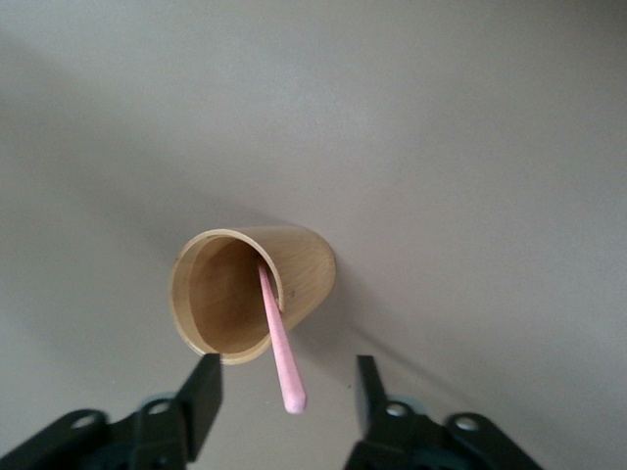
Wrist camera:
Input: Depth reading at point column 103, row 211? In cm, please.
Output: Around 40.7 cm.
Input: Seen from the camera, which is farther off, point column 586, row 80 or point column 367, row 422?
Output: The more distant is point column 586, row 80.
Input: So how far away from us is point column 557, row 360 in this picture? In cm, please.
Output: The camera is 29.3 cm from point column 557, row 360.
